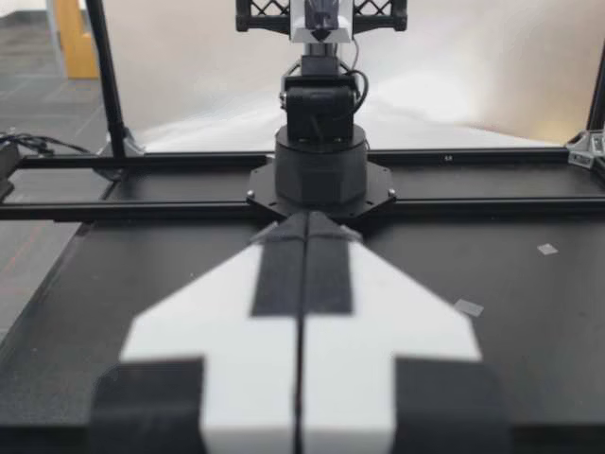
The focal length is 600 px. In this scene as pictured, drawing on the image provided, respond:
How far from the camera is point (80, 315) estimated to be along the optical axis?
2.075 feet

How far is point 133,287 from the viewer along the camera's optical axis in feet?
2.218

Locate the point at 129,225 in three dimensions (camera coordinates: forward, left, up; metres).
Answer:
(0.810, 0.230, 0.014)

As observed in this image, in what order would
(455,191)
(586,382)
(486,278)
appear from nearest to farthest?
(586,382) < (486,278) < (455,191)

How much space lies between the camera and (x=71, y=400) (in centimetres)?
52.3

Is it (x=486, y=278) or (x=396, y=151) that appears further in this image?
(x=396, y=151)

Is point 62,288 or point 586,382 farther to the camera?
point 62,288

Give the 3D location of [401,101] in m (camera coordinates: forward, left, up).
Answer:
(1.112, -0.187, 0.247)

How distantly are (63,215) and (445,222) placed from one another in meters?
0.521

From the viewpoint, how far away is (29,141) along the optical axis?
0.995m

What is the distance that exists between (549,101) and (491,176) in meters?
0.207

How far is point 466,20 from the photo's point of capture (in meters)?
1.006

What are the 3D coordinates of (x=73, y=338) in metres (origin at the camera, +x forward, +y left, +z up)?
(0.599, 0.225, -0.102)

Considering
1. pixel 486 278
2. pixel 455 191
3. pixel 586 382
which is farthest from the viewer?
pixel 455 191

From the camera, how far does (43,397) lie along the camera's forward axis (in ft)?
1.728

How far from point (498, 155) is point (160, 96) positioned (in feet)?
1.854

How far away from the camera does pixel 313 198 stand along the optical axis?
78.1 cm

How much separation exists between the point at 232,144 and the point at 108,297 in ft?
1.559

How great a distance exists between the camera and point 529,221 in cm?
79.6

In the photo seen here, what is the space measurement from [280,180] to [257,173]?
2.89 inches

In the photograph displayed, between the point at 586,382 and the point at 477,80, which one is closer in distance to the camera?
the point at 586,382

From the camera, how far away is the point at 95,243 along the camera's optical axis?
30.33 inches

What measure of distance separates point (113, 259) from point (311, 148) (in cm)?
27.9
